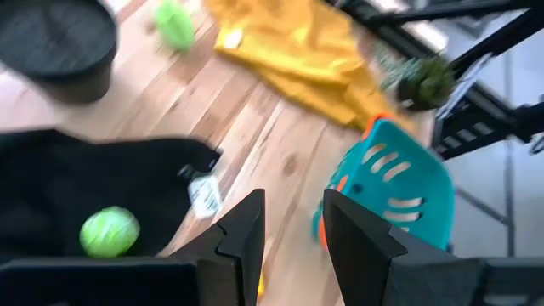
Input: Measuring how far the lime-green ball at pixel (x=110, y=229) is from the white tag at pixel (x=205, y=195), with the tape's end hooked on the white tag at pixel (x=205, y=195), which way does the tape run across the photo: right or left?
(A) right
(B) left
Output: (B)
Input: If a right-to-left scan line sweeps across the photo, does it pass the gripper after or before the white tag at pixel (x=205, y=195)?
(A) before
(B) after
Output: (A)
Input: During a right-to-left gripper sweep in the camera's view, is the lime-green ball reached after or before the gripper's present spot?
(A) before
(B) after
Output: (B)
